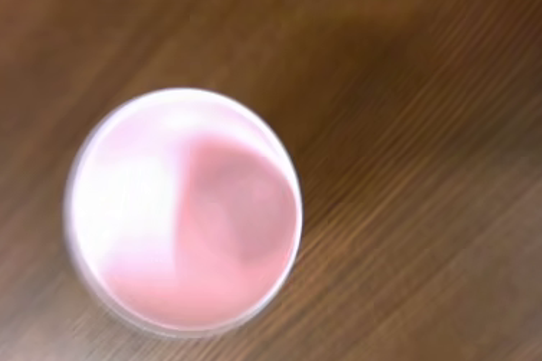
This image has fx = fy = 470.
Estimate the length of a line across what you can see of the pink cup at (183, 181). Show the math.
Physical size ~ 8.3 cm
Opposite edges: (183, 88), (183, 335)
Size in pixels = 335 - 88 = 247 px
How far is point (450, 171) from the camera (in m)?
0.21
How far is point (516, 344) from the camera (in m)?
0.21
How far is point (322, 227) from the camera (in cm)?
22.3
